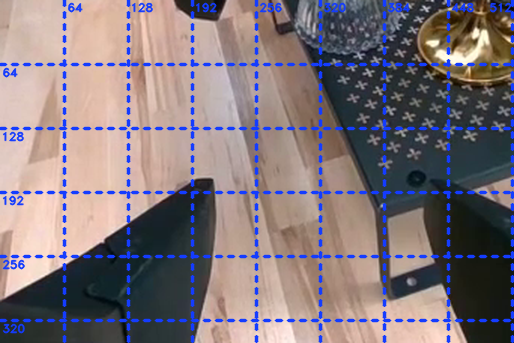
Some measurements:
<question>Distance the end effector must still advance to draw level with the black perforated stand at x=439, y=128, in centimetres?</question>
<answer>14.8 cm.</answer>
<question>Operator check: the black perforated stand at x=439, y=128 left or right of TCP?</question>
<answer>Right.</answer>
